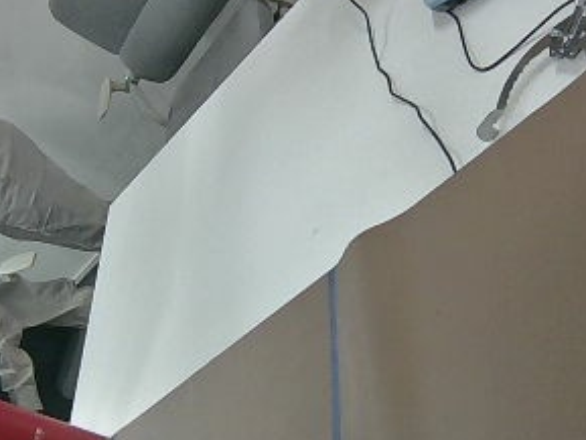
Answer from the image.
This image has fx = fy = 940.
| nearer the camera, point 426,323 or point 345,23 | Point 426,323. |
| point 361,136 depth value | 111.6 cm. |
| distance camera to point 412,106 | 105.0 cm. |
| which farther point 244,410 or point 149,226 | Point 149,226. |
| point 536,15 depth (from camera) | 93.0 cm. |
